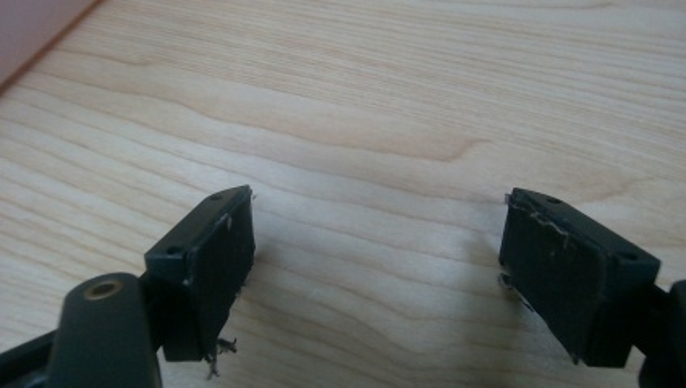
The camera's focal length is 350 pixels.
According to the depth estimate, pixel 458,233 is 0.108 m from the camera.
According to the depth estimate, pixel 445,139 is 0.125 m from the camera.
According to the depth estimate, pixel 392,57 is 0.146 m from the camera.
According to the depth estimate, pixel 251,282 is 0.101 m from the camera.
